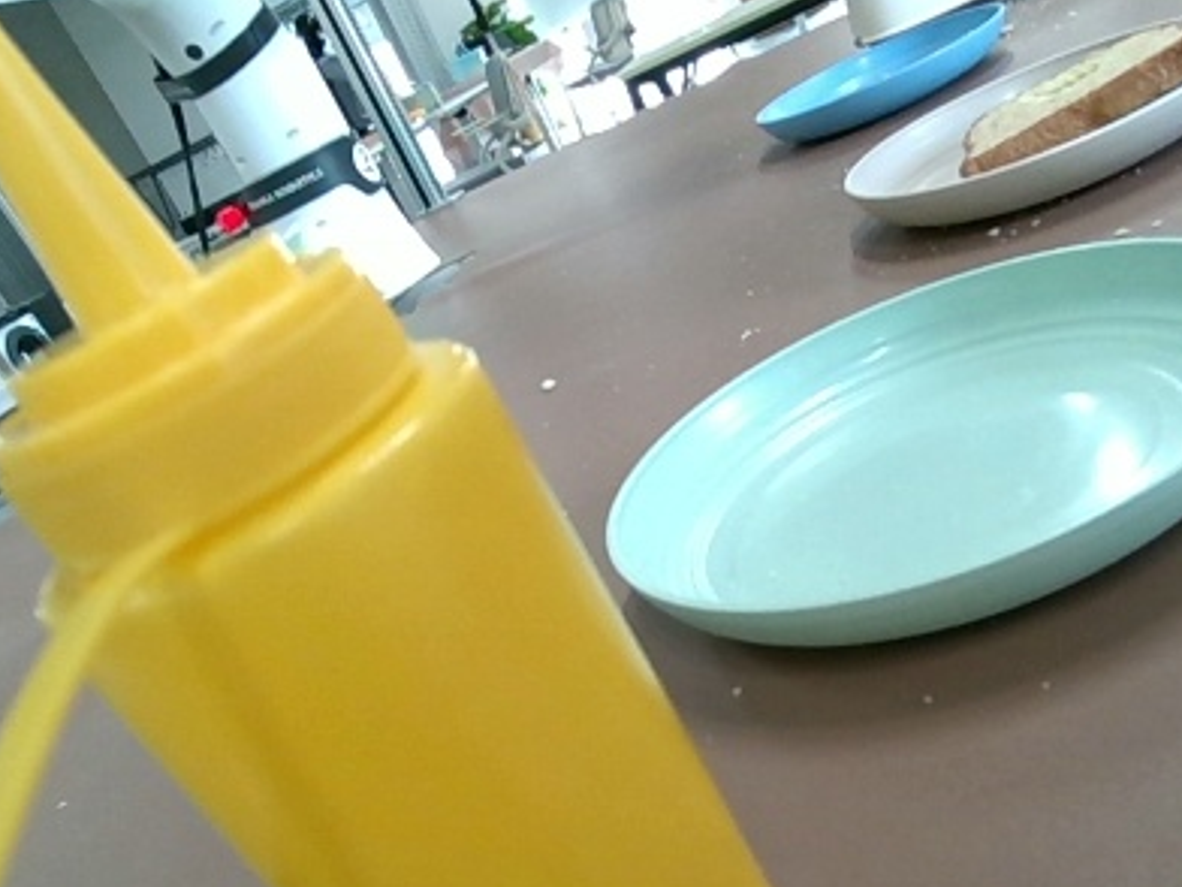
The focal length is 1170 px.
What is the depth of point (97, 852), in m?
0.381
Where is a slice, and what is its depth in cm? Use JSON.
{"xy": [1132, 70], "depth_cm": 49.7}
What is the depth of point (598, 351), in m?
0.635
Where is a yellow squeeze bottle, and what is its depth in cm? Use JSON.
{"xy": [366, 644], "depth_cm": 9.5}
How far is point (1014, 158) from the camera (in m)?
0.519
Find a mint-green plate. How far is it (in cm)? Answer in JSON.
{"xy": [990, 432], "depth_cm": 34.6}
